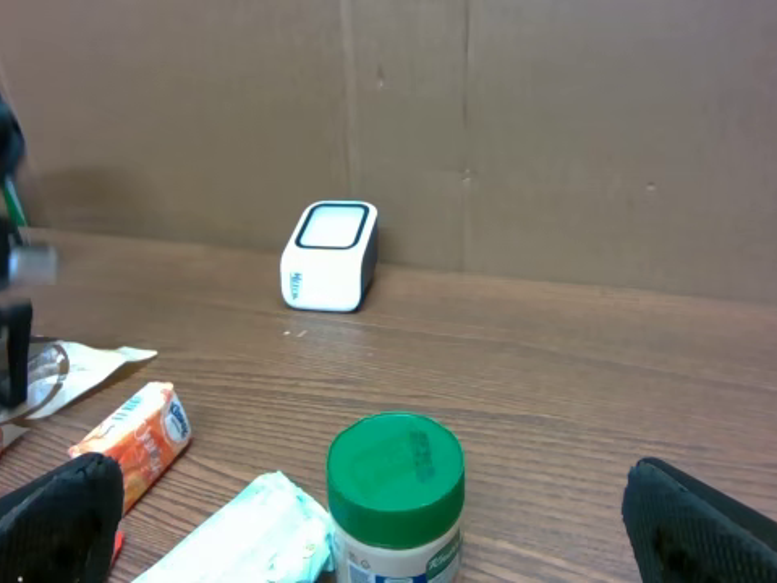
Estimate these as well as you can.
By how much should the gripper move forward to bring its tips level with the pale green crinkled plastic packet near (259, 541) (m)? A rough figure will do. 0.12
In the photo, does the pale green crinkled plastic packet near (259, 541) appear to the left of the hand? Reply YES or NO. YES
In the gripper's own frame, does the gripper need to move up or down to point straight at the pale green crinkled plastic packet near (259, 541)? down
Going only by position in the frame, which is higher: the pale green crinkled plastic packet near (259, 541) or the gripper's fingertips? the gripper's fingertips
